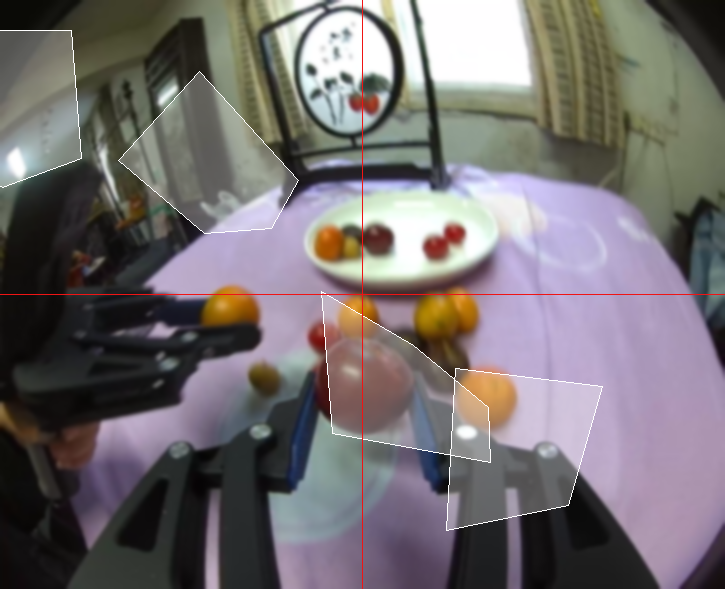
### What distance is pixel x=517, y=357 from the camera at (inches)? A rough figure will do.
The camera sees pixel x=517, y=357 at a depth of 8 inches.

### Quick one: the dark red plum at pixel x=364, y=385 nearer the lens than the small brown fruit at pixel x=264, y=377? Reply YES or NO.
YES.

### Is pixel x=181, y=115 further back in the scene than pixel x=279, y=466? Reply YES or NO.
YES.

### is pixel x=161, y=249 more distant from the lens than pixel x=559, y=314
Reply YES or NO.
YES.

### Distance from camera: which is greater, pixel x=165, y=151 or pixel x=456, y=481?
Of pixel x=165, y=151 and pixel x=456, y=481, the one sitting further away is pixel x=165, y=151.

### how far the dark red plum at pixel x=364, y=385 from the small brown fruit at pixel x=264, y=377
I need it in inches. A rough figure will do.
The vector from the dark red plum at pixel x=364, y=385 to the small brown fruit at pixel x=264, y=377 has a length of 6 inches.

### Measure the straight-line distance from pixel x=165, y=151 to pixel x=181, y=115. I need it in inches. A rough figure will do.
The estimated distance from pixel x=181, y=115 to pixel x=165, y=151 is 14 inches.

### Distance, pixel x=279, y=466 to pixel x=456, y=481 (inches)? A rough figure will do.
From pixel x=279, y=466 to pixel x=456, y=481 it is 2 inches.

